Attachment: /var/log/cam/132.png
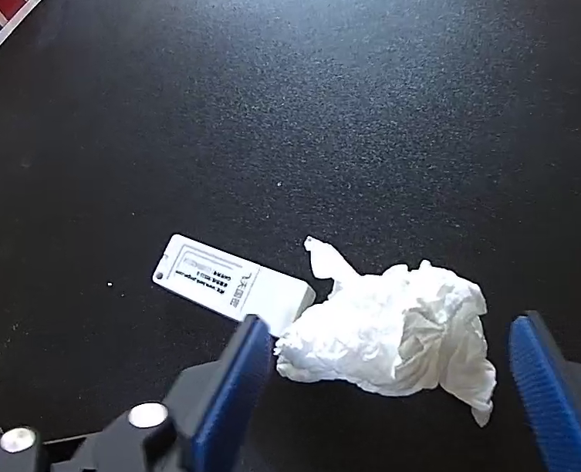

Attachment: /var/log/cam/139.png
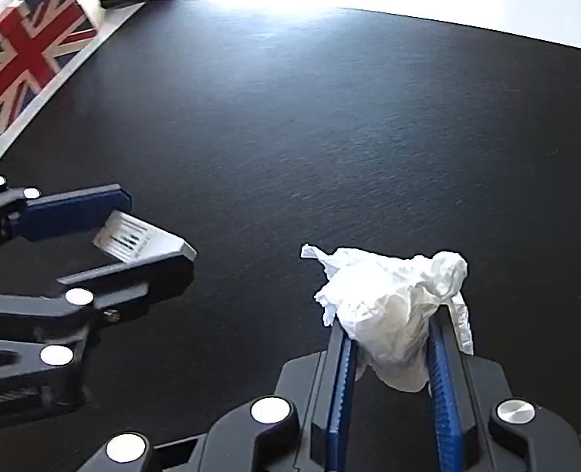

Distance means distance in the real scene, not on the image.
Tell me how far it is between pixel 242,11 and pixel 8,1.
28.0 cm
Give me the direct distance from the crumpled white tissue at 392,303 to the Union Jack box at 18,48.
48.2 cm
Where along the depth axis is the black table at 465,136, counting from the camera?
25.7 cm
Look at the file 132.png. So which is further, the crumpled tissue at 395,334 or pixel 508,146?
pixel 508,146
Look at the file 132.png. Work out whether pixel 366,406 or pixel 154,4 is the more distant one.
pixel 154,4
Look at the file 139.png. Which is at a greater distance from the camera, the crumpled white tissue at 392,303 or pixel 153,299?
pixel 153,299
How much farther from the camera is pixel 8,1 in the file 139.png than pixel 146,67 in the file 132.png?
17.6 cm
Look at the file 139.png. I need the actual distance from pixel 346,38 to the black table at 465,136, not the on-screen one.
13.8 cm
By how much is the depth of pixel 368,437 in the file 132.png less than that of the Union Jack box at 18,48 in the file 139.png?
28.3 cm
